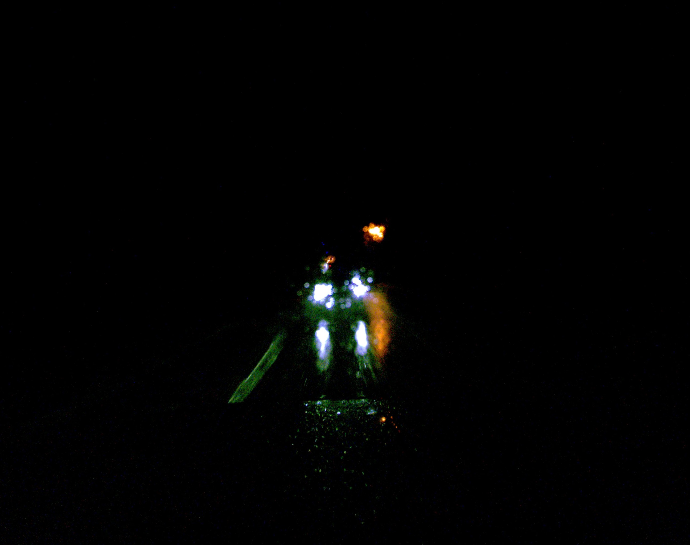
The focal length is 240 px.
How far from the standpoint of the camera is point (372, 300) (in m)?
13.5

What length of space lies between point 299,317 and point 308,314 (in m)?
0.55

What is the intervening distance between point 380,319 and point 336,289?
2.21 m

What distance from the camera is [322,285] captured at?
10.1 m

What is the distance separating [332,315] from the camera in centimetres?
899

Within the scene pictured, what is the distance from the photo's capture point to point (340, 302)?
354 inches

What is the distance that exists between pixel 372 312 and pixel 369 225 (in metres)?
26.0

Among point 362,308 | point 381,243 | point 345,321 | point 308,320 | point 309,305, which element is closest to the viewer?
point 308,320

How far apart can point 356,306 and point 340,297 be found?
0.72m

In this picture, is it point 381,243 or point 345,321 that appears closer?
point 345,321

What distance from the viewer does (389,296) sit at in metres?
15.0

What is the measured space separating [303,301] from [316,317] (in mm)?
5260

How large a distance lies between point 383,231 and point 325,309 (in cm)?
2592

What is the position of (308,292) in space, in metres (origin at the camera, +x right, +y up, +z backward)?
(-3.11, -1.47, -20.15)

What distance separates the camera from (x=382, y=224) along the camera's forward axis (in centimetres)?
3177

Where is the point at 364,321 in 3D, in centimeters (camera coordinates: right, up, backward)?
(59, -153, -807)

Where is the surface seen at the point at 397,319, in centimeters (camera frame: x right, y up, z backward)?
(171, -147, -805)

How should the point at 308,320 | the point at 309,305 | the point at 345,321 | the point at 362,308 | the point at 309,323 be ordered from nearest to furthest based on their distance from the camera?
the point at 309,323 < the point at 308,320 < the point at 345,321 < the point at 362,308 < the point at 309,305

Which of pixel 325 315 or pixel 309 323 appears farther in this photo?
pixel 325 315

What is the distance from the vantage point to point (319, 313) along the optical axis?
9.01 metres

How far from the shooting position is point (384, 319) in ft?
26.5

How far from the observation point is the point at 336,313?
9.12 m

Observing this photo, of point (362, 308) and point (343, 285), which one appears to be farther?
point (362, 308)
